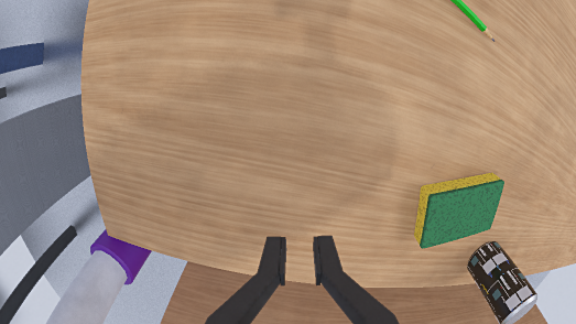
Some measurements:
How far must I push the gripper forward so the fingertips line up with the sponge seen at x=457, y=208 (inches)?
2.4 inches.
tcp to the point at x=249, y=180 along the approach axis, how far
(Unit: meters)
0.087 meters.
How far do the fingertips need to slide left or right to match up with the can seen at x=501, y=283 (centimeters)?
Right 26.4 centimeters.
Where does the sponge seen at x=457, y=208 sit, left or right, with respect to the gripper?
Right.
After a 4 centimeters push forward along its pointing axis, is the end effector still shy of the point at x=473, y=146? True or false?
True.
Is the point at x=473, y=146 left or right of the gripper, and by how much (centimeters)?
Right 18.4 centimeters.
